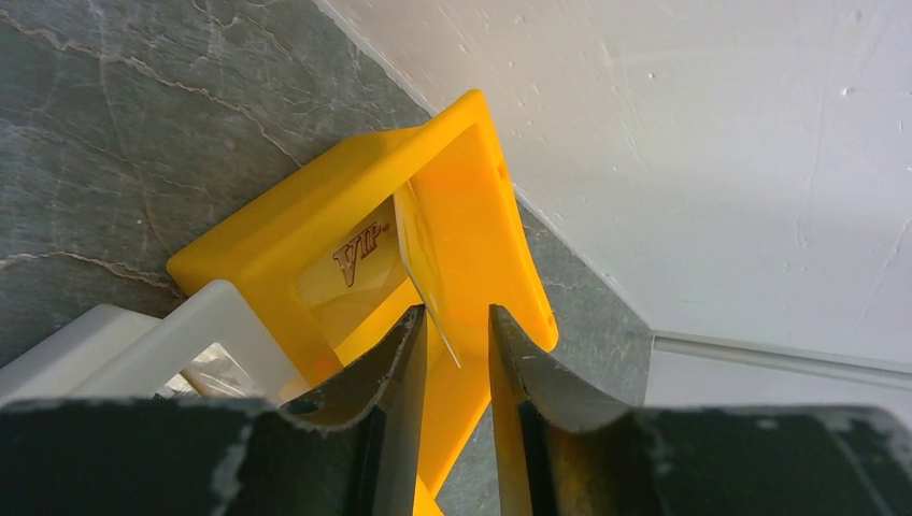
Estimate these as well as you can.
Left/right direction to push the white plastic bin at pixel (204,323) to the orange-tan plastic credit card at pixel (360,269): right.
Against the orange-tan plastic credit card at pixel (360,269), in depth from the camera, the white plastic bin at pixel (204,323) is closer.
